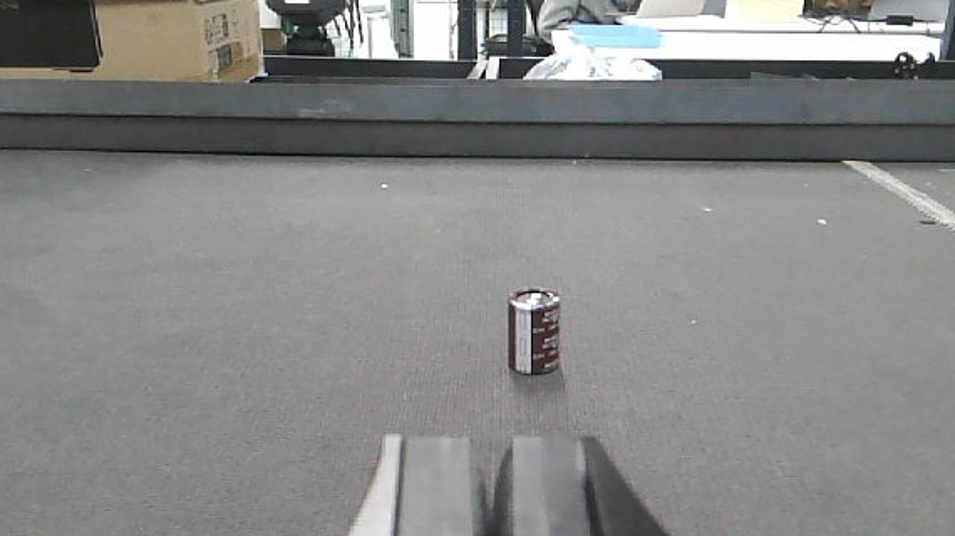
Between the cylindrical capacitor at (533,307) and the cardboard box at (153,39), the object deeper in the scene is the cardboard box.
At full length, the cylindrical capacitor at (533,307) measures close to 48 millimeters.
The breadth of the cylindrical capacitor at (533,307) is about 27 millimeters.
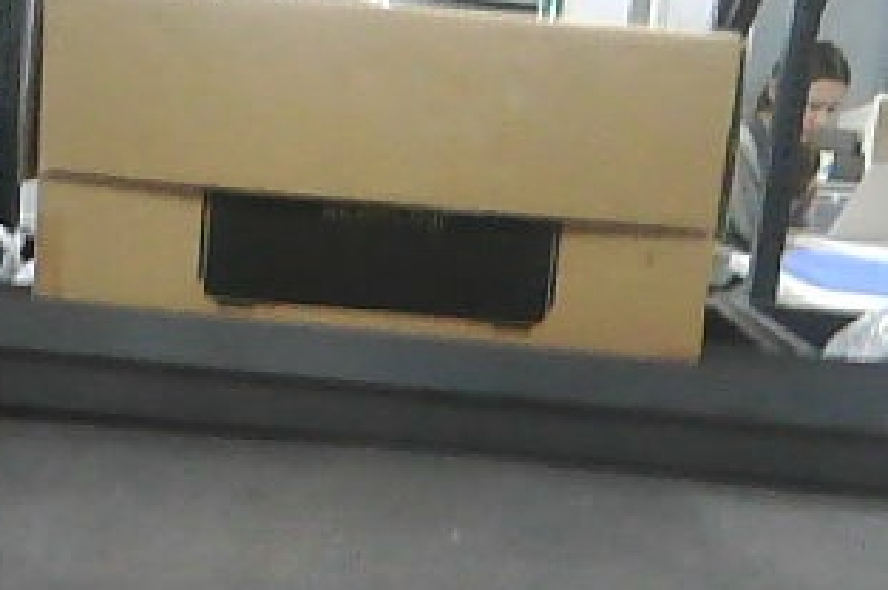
At full length, the cardboard box at (191,109) measures close to 457 millimeters.
The breadth of the cardboard box at (191,109) is about 208 millimeters.
